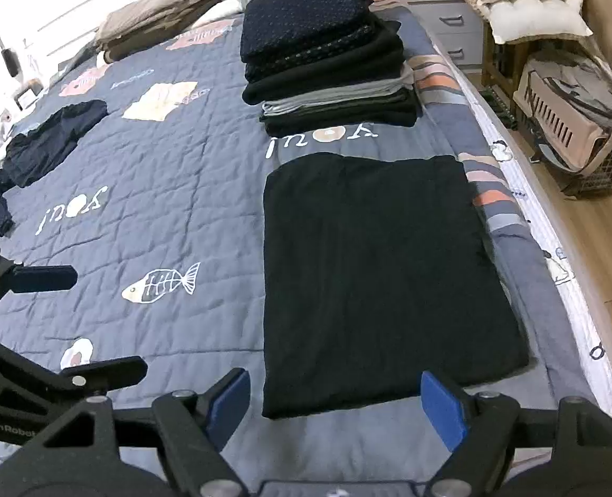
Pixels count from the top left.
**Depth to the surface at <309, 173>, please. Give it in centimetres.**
About 55.2 centimetres

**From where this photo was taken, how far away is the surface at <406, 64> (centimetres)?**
About 62.3 centimetres

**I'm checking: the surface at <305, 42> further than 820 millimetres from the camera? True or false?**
False

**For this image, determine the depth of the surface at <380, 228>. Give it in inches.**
About 18.8 inches

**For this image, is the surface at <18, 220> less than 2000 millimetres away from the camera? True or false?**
True

